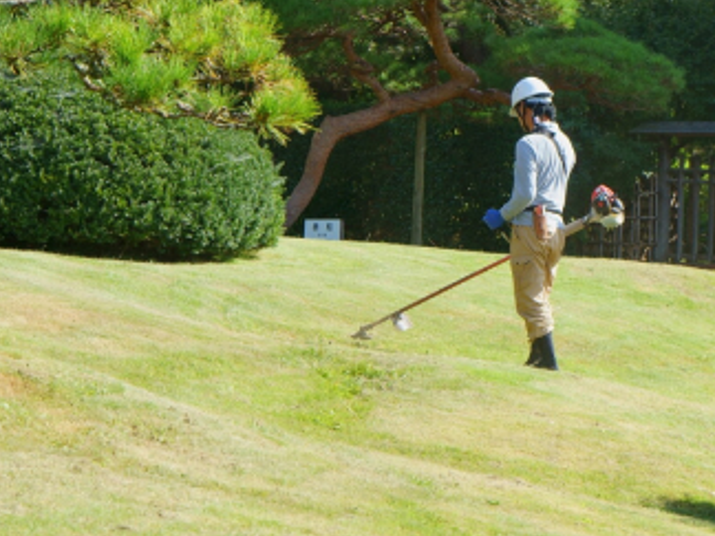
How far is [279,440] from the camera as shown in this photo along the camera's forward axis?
7481 mm

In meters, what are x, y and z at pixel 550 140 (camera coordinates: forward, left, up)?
(11.18, -1.33, 0.88)

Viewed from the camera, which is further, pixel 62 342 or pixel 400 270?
pixel 400 270

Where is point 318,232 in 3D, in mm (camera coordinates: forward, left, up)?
(19647, 455, 422)

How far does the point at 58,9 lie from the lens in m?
7.41

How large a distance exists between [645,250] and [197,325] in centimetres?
1272

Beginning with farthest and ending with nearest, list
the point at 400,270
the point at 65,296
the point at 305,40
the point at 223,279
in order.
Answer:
the point at 305,40 → the point at 400,270 → the point at 223,279 → the point at 65,296

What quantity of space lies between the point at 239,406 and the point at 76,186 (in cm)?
568

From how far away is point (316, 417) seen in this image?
27.7 ft

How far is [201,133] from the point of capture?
1439 cm

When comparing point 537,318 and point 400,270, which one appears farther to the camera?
point 400,270

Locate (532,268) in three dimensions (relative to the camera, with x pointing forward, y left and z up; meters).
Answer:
(11.05, -1.20, 0.00)

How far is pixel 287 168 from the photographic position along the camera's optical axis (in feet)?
81.6

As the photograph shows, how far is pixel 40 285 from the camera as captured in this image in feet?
36.9

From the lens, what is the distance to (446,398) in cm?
912

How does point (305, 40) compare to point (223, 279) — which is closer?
point (223, 279)

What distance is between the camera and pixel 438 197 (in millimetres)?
23311

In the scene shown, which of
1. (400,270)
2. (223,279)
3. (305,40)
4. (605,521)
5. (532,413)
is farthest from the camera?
(305,40)

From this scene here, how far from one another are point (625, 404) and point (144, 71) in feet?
13.1

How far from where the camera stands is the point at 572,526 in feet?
20.6

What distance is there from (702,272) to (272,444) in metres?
11.6

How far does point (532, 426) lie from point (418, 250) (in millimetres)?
9464

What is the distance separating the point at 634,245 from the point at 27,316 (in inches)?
546
